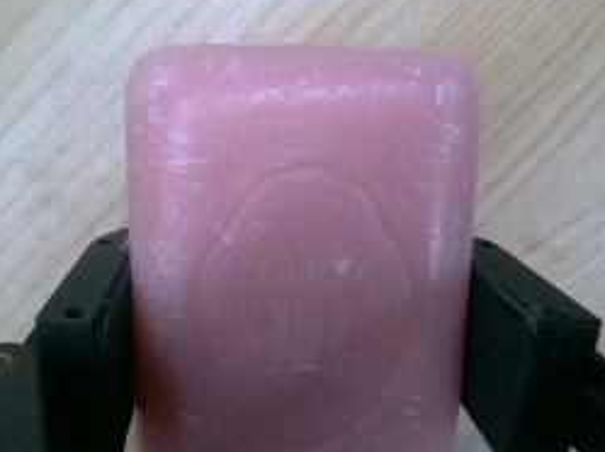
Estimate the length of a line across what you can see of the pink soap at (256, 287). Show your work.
Physical size ≈ 5.0 cm
Opposite edges: (132, 287), (465, 287)
Size in pixels = 465 - 132 = 333 px
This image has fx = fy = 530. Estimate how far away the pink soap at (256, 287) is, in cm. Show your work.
Depth = focal length · physical size / size in pixels = 530 · 5.0 / 333 = 8.0 cm
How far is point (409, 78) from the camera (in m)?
0.071
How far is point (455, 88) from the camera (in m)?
0.071
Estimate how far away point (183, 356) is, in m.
0.078
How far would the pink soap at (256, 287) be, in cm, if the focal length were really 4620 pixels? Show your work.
Depth = focal length · physical size / size in pixels = 4620 · 5.0 / 333 = 69.4 cm
